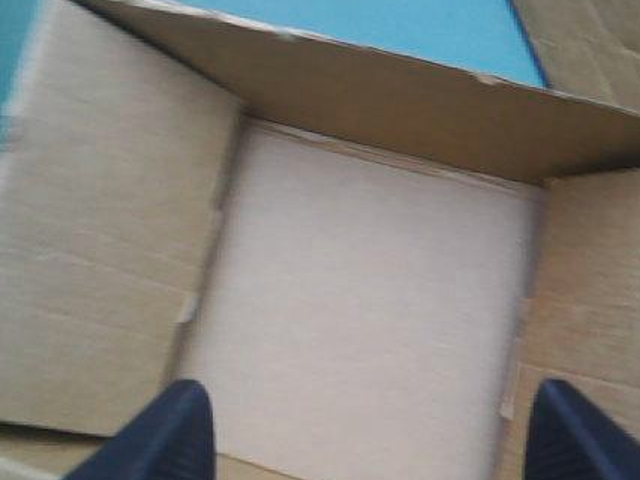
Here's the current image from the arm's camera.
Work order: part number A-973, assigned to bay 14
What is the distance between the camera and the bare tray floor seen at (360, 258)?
381mm
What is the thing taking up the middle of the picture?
An open, empty cardboard box
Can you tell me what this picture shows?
It looks down into an empty brown cardboard box, with two dark, blurry gripper tips at the bottom edge and a blue surface behind the box.
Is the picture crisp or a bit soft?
A bit soft and blurry
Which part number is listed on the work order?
The part number listed is A-973.
